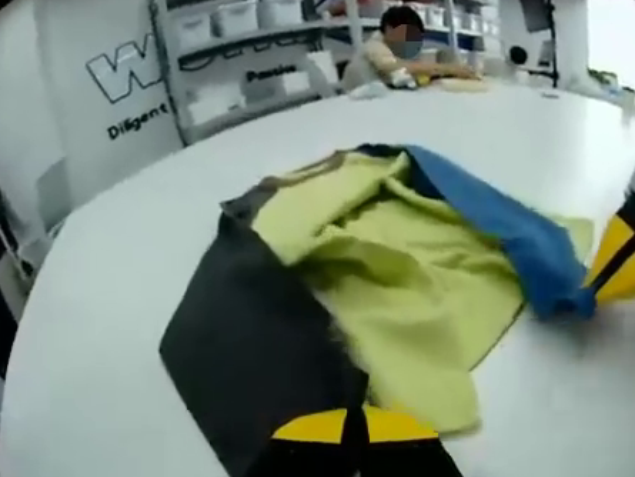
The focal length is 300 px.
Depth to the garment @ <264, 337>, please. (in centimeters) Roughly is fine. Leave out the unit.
18
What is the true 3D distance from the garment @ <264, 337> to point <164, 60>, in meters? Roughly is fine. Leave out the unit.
2.59
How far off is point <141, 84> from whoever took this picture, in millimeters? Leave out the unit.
1923
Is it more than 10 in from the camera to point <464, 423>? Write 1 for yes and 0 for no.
0
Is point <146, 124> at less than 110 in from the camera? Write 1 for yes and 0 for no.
1
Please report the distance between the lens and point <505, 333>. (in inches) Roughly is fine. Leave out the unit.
6
